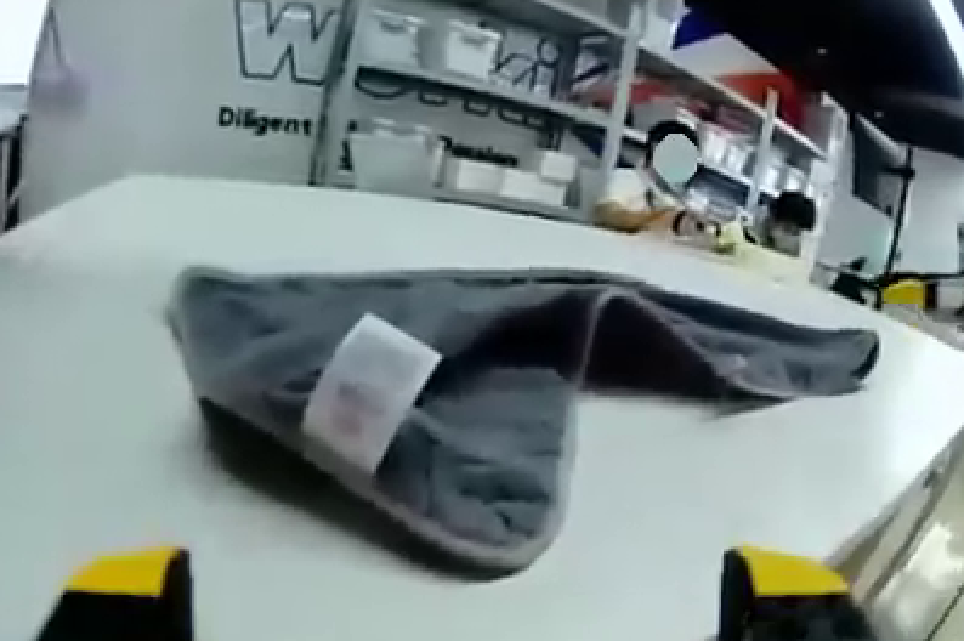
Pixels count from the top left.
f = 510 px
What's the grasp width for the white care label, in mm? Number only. 30
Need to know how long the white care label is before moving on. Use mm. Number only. 46
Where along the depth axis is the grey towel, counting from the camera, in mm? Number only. 178
